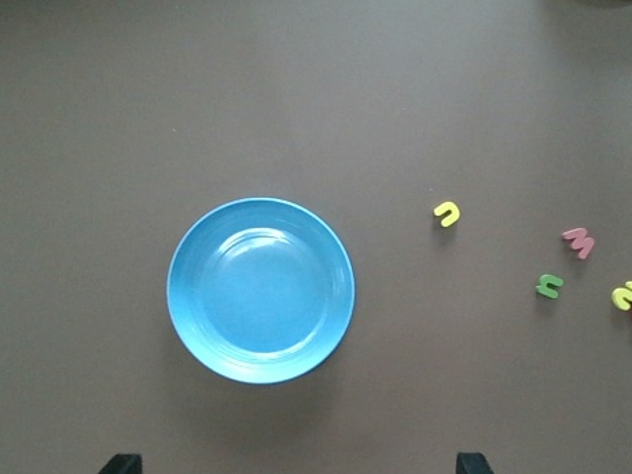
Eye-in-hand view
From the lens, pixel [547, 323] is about 23.1 inches away.
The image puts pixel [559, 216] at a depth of 23.1 inches.
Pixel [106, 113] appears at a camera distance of 23.2 inches.
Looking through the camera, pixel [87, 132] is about 23.2 inches away.
